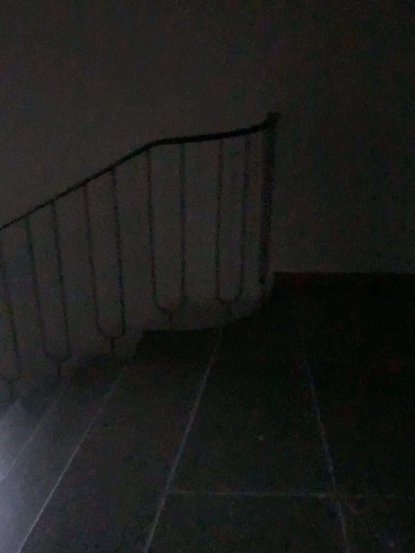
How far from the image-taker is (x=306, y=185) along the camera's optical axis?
9.23 ft

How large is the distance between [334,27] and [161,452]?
194 centimetres

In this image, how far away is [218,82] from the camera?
2.59m

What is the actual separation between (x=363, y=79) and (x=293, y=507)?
73.9 inches

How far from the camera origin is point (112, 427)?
205 centimetres

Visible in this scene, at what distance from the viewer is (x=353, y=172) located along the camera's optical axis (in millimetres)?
2757

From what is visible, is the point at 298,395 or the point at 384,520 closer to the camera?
the point at 384,520

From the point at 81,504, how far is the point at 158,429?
0.40 metres

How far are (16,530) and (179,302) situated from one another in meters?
1.47

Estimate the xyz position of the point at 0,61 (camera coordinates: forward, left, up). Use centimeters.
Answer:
(259, 97, 101)

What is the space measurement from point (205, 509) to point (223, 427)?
0.37 metres

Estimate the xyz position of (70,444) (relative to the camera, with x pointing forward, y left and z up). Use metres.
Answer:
(2.13, 0.52, -0.64)

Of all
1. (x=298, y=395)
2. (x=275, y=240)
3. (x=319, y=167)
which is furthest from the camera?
(x=275, y=240)

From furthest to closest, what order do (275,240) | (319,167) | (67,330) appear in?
(67,330), (275,240), (319,167)

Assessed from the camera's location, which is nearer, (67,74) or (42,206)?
(67,74)

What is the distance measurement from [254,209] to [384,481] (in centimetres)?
150

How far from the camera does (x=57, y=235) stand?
2.97 metres

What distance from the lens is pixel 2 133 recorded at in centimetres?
274

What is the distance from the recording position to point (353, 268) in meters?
3.02

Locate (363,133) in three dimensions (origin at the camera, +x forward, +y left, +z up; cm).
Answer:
(267, -75, 69)

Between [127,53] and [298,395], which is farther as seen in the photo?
[127,53]

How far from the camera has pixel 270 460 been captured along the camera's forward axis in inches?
74.9

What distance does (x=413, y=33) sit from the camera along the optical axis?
2.46 m
